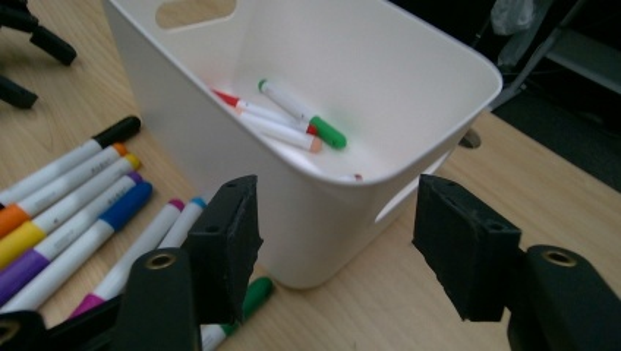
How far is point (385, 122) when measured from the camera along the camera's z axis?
306mm

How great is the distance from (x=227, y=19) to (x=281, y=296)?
0.27 meters

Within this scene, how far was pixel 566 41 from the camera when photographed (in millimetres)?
1550

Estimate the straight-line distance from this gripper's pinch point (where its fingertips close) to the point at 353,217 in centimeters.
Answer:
4.5

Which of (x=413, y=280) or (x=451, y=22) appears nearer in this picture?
(x=413, y=280)

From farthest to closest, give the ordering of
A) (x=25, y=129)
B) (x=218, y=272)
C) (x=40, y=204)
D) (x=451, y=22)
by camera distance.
(x=451, y=22) > (x=25, y=129) > (x=40, y=204) > (x=218, y=272)

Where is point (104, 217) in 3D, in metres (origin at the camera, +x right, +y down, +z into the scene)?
(-0.157, 0.032, 0.242)

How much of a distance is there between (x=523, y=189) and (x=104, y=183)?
1.398 feet

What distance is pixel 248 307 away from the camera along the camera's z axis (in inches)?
8.63

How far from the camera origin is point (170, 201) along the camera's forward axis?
0.861 feet

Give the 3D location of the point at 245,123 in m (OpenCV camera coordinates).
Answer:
(-0.028, -0.023, 0.138)

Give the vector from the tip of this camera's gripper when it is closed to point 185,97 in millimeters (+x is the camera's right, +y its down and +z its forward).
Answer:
(-78, -50, 65)

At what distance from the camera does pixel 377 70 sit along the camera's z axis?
288 mm

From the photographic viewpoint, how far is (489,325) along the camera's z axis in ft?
0.84

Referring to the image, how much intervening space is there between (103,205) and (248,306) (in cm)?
14.0

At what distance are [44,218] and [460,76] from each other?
0.33 meters

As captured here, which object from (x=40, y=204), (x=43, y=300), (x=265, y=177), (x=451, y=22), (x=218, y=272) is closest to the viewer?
(x=218, y=272)

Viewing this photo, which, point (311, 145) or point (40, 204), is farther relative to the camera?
point (311, 145)

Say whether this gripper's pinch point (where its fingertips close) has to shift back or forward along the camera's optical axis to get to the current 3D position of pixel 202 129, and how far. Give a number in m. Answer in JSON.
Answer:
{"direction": "forward", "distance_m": 0.071}

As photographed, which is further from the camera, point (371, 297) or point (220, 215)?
point (371, 297)

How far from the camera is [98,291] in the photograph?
0.21 m

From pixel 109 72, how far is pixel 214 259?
15.69 inches

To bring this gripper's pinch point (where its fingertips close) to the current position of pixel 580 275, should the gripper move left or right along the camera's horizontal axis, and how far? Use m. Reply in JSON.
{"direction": "right", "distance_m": 0.041}

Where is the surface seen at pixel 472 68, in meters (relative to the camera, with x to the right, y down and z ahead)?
(0.117, -0.077, 0.228)

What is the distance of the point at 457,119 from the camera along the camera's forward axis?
0.25 meters

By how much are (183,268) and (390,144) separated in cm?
27.7

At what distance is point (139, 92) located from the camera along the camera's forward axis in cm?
25.6
